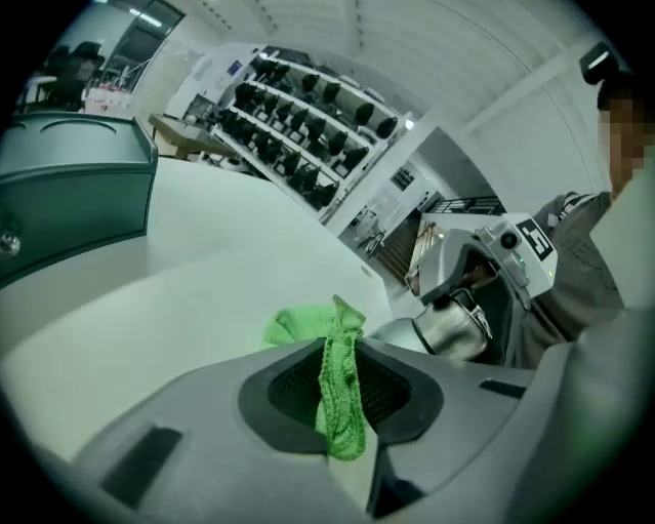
### Estimate how far from the lens the point at (462,211) is. (Unit: meters)
3.75

### Please tell me the depth of the point at (240,310) as seen from the camera. (Unit: meters)
0.13

### What's the camera's distance to the point at (324,130), in meters?
1.41

### Compute the depth of the point at (323,165) in camera coordinates. (Unit: meters)
1.38

### Quick sanity check: the point at (289,165) more than 2 m out from the camera?
No.

### Depth to the point at (250,134), please. (Unit: meters)
1.38

### the depth at the point at (299,130), in meters?
1.40

### Distance, the point at (462,211) to the point at (299,130), in meters?
5.08

